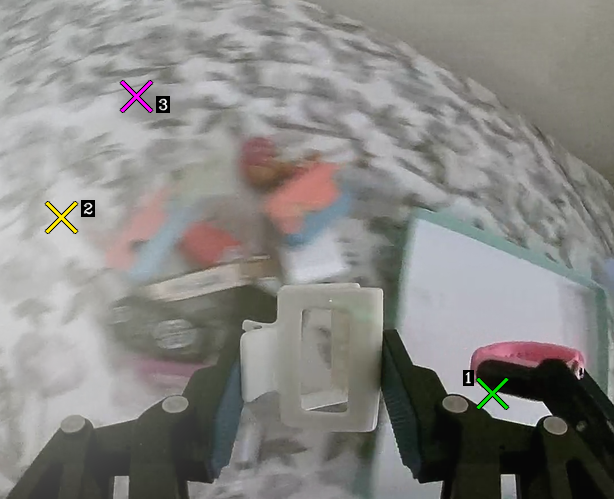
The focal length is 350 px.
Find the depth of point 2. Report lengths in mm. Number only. 228
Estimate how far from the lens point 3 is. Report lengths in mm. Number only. 278
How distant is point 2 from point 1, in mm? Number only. 390
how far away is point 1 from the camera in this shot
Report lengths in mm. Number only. 257
